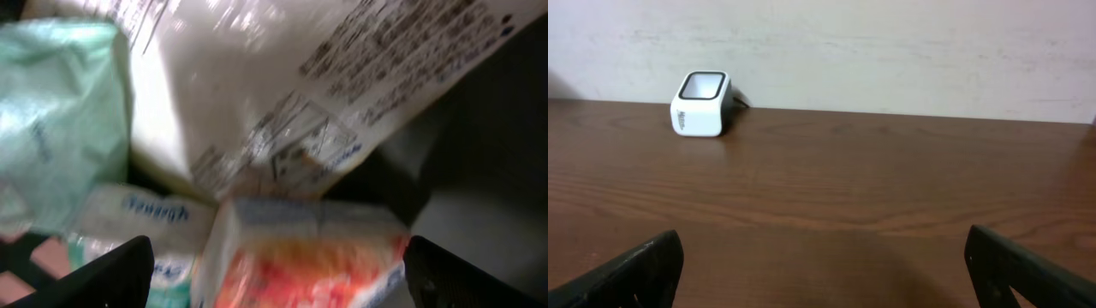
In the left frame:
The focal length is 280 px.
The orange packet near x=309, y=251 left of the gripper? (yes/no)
No
